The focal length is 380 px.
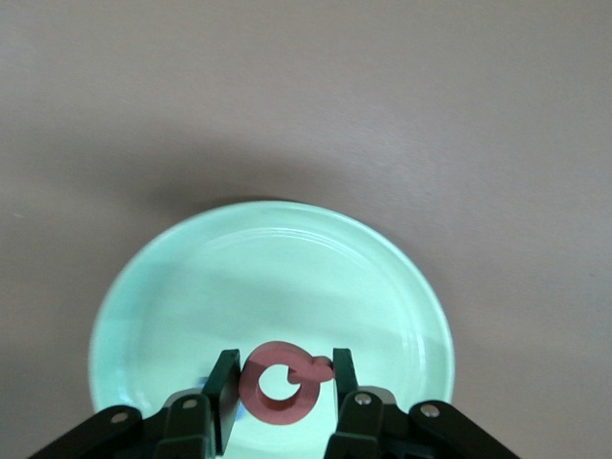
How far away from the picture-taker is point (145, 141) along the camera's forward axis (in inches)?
8.12

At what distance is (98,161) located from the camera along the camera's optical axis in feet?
0.682

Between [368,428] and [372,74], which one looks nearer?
[368,428]

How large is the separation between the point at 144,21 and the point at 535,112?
0.705ft

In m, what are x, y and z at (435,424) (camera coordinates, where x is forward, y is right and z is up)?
(0.101, 0.035, -0.053)

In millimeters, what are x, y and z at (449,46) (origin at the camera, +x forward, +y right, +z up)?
(199, 77, 97)

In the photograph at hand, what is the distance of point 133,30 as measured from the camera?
19.7 cm

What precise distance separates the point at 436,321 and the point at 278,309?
8.8 centimetres

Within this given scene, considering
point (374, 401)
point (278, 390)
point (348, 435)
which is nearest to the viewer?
point (348, 435)

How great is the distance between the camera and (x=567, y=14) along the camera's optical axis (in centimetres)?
19.7

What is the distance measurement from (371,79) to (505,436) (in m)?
0.235

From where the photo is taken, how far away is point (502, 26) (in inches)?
7.77

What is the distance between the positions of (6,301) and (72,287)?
0.040 metres

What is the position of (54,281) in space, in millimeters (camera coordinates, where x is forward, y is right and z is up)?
(219, -146, -30)

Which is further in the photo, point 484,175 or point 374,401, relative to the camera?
point 484,175

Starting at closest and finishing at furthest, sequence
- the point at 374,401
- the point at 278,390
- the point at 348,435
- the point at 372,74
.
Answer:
the point at 348,435
the point at 374,401
the point at 372,74
the point at 278,390

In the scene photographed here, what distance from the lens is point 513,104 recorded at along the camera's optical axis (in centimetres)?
20.4

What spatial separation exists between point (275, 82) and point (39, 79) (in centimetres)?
12.5

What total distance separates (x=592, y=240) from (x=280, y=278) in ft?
0.601

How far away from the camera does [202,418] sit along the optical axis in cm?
10.8

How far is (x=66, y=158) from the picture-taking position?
0.680ft

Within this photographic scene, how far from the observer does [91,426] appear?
0.104m
